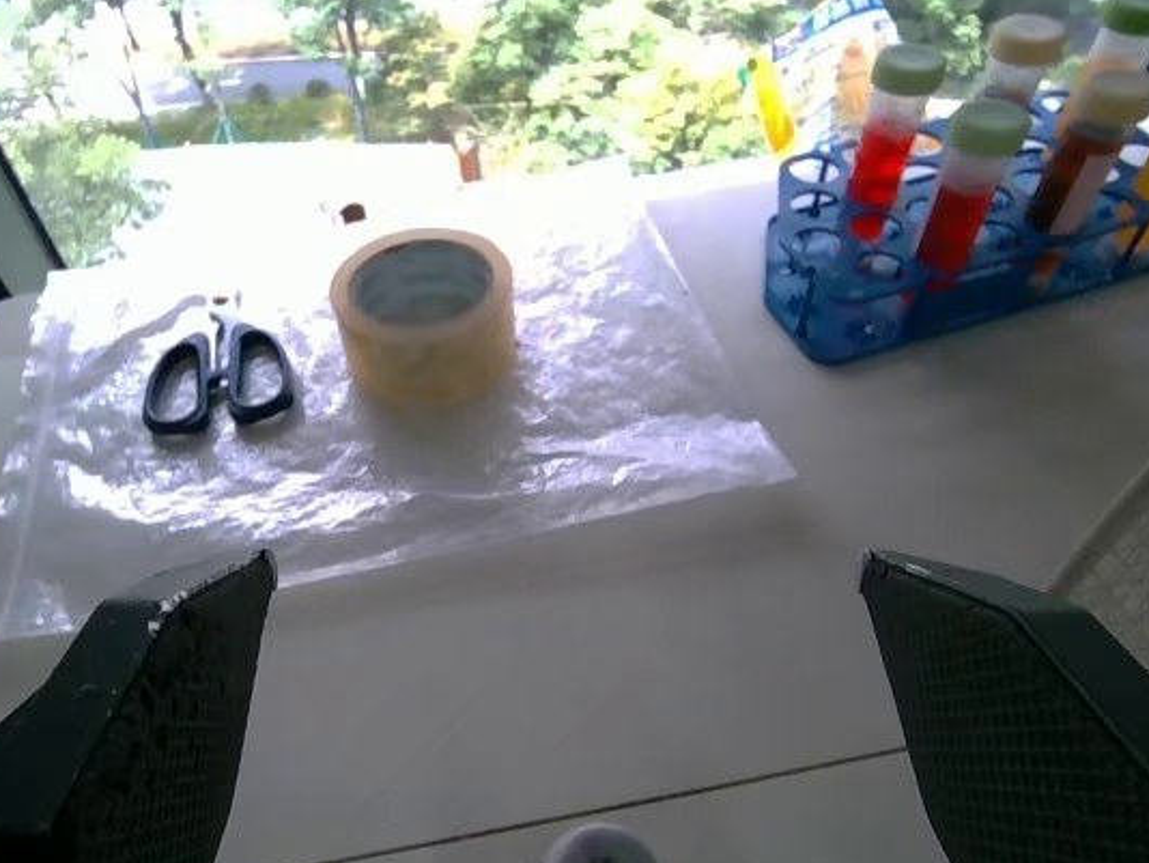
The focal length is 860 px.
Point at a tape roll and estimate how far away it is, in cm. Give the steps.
Location: (424, 295)
Edges: (339, 322), (513, 312)
Apparent span = sqrt((513 - 339)^2 + (322 - 312)^2) = 174 px
Actual span ≈ 9.1 cm
Distance from the camera = focal length * actual span / apparent span = 860 * 9.1 / 174 = 45.0 cm
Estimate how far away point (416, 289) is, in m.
0.467
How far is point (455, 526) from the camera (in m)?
0.404
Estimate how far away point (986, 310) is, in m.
0.469
